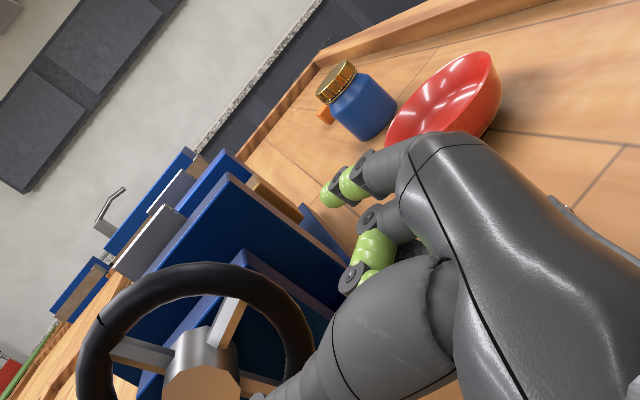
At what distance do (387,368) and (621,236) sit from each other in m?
0.166

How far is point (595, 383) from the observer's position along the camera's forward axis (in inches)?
2.54

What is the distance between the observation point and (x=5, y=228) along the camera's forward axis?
5006 millimetres

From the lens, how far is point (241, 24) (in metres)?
5.091

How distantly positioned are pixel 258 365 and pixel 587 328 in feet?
0.733

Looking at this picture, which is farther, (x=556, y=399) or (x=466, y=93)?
(x=466, y=93)

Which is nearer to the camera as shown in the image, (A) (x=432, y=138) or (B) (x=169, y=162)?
(A) (x=432, y=138)

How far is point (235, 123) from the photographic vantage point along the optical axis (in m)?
4.028

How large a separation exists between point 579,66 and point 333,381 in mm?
307

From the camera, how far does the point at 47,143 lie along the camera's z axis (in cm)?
471.8

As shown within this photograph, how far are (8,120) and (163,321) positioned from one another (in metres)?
5.365

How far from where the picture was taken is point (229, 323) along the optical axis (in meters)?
0.216

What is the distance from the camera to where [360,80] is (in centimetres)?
53.9

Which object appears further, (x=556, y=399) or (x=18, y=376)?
(x=18, y=376)

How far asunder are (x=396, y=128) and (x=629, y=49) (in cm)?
18.1

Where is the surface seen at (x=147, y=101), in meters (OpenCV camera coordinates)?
(-1.941, -1.108, 5.047)

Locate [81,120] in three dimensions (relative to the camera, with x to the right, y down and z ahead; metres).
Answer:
(-2.540, -0.847, 4.778)

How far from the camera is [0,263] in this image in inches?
199.71

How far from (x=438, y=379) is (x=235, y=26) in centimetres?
546.0

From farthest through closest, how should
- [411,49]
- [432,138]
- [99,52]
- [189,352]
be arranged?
[99,52], [411,49], [189,352], [432,138]

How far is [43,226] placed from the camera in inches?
200.34

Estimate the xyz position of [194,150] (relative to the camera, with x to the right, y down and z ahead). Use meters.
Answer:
(-1.103, -0.435, 3.943)

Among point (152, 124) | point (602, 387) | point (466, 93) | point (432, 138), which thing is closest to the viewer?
point (602, 387)
